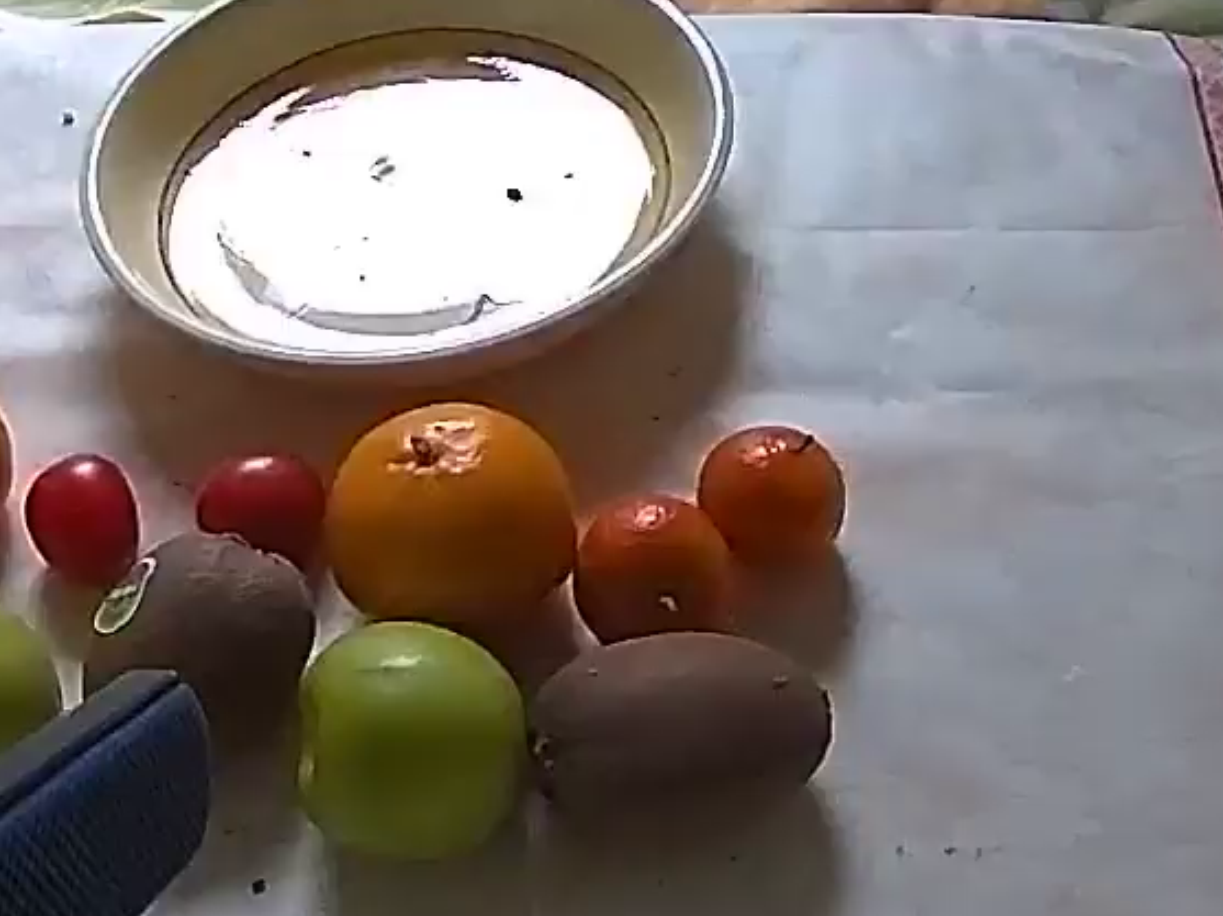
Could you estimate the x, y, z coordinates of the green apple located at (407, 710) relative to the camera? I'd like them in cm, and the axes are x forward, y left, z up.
33.9, 6.5, -8.7
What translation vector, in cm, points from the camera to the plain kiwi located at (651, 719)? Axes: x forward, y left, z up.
35.0, 1.3, -9.1
